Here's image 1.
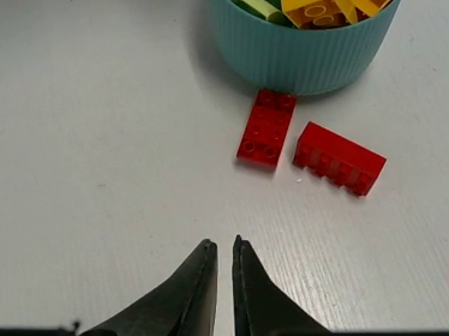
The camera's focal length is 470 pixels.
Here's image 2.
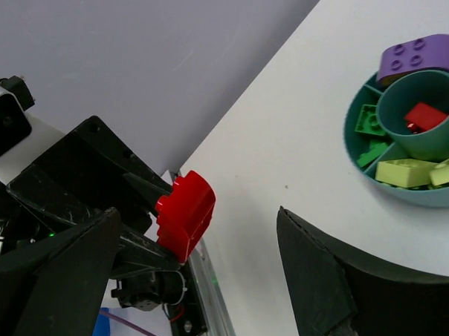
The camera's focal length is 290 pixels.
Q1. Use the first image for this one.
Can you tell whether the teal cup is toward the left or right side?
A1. Right

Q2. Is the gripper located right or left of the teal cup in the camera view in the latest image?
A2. Left

